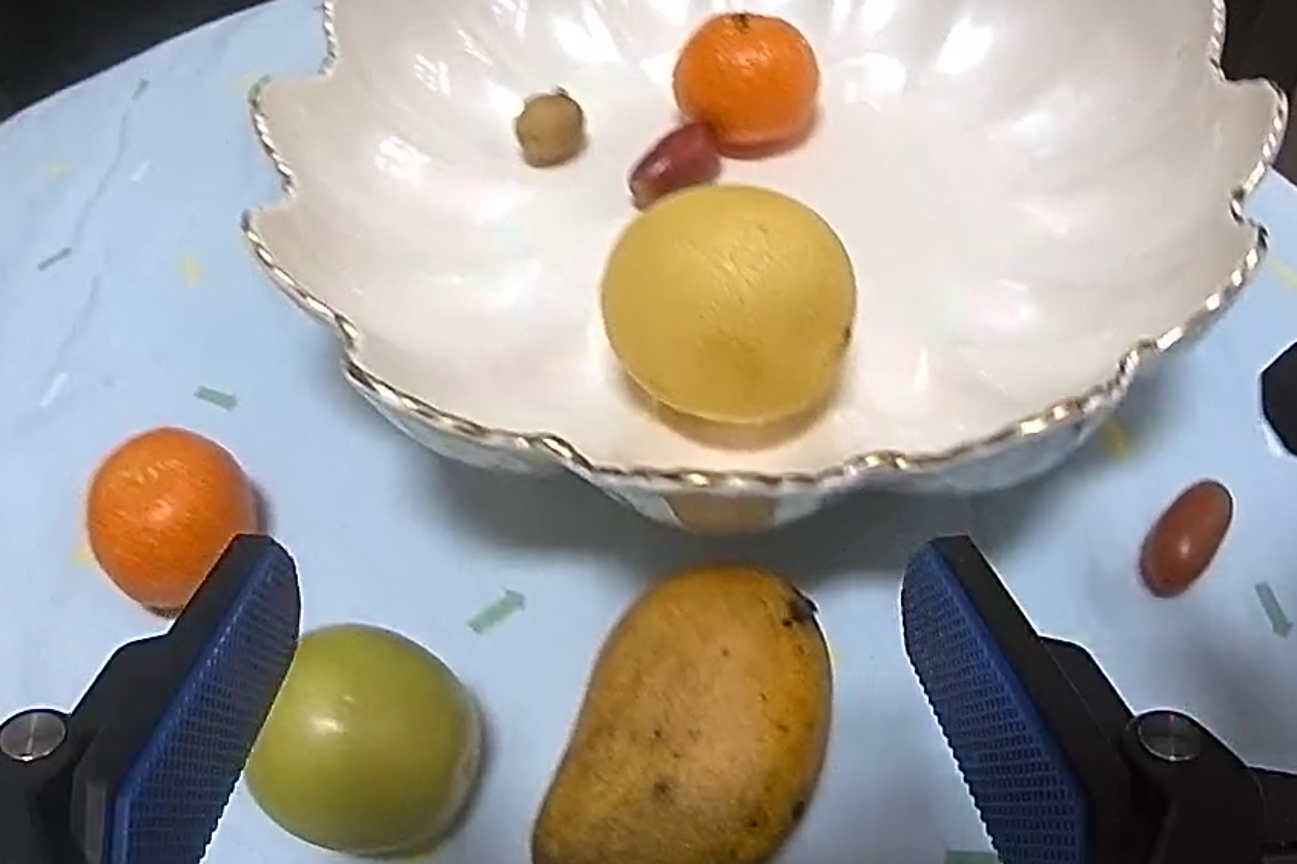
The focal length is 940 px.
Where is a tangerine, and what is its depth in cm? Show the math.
Pixel: (743, 79)
Edge pixels: (673, 85), (820, 85)
Size in the image = 820 − 673 = 147 px
Physical size ≈ 4.7 cm
Depth = focal length × physical size / size in the image = 940 × 4.7 / 147 = 30.1 cm
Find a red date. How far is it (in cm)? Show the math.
Pixel: (673, 161)
Edge pixels: (628, 181), (715, 146)
Size in the image = √((715 − 628)² + (181 − 146)²) = 94 px
Physical size ≈ 2.9 cm
Depth = focal length × physical size / size in the image = 940 × 2.9 / 94 = 29.0 cm
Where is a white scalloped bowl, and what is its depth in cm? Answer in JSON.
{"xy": [1072, 174], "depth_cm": 26.3}
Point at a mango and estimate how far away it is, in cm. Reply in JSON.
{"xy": [689, 740], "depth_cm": 15.4}
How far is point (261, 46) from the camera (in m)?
0.403
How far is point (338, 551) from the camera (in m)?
0.228
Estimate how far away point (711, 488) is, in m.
0.148
